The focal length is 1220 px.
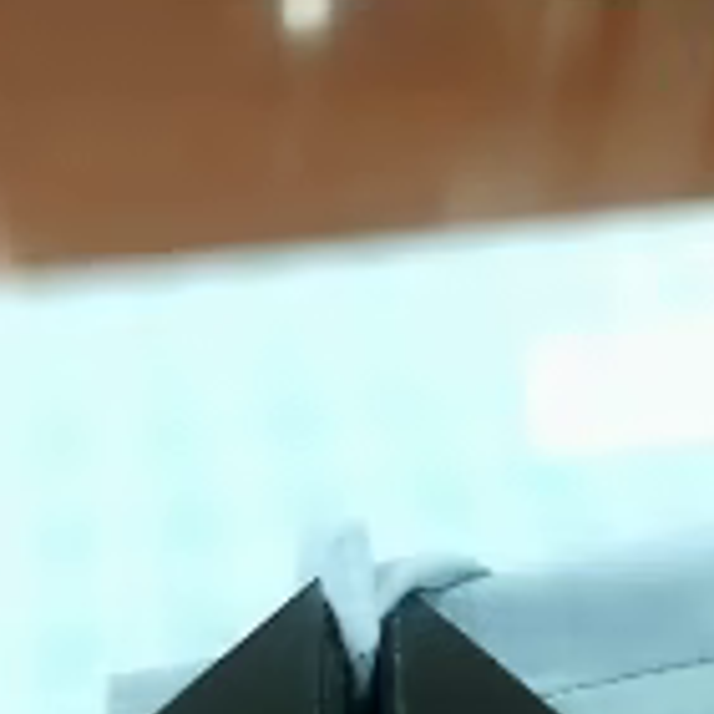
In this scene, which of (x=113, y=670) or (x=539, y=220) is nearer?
(x=113, y=670)

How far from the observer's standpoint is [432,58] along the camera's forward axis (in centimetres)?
107.7

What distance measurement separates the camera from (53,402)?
80.7 centimetres

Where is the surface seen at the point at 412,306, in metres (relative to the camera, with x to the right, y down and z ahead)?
(0.040, -0.036, 0.871)

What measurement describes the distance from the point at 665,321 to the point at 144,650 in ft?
1.41

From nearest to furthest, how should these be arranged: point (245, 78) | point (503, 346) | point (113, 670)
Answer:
point (113, 670)
point (503, 346)
point (245, 78)

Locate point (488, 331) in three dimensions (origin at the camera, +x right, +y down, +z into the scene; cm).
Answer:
(9.2, -1.8, 85.4)

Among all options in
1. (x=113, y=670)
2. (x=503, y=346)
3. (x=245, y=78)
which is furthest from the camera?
(x=245, y=78)

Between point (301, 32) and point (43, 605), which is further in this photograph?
point (301, 32)

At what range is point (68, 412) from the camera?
2.627ft

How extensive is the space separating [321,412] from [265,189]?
230mm

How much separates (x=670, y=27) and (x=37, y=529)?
726mm

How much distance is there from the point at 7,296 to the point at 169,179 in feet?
0.54

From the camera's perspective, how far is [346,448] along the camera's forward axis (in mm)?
781

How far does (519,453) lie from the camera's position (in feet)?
2.56

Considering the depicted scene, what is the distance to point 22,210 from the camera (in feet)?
3.08

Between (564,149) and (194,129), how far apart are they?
300 mm

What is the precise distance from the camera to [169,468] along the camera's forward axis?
0.77 m

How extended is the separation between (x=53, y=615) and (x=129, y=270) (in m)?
0.29

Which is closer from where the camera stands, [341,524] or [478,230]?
[341,524]

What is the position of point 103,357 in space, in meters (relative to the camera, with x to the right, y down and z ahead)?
(-0.173, 0.000, 0.836)

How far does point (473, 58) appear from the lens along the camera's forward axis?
1077mm

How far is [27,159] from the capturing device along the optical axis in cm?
98.0
